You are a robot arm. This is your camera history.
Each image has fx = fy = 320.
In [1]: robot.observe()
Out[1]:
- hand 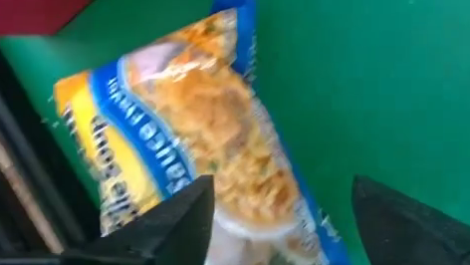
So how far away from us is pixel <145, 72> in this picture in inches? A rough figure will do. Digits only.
5
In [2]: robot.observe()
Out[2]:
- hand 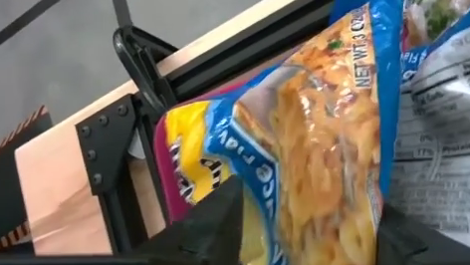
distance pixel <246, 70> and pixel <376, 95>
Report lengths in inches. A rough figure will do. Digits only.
6
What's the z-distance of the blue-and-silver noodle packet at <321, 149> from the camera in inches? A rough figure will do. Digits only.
3
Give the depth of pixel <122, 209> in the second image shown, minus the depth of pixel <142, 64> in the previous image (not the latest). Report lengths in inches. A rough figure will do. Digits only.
4
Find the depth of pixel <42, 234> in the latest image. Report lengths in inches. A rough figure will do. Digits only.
12
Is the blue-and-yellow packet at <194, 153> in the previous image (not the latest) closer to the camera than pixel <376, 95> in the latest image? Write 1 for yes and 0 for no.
0
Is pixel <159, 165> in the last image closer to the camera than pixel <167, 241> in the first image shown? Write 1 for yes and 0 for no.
0
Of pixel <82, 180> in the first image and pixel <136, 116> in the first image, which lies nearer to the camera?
pixel <136, 116> in the first image
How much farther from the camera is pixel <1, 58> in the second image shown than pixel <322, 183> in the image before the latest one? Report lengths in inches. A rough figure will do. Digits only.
64
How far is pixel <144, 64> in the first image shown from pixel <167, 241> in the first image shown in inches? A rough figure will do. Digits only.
4
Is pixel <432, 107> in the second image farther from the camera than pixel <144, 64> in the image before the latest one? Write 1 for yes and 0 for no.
0
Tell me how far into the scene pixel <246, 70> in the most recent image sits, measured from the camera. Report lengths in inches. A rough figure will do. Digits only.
9
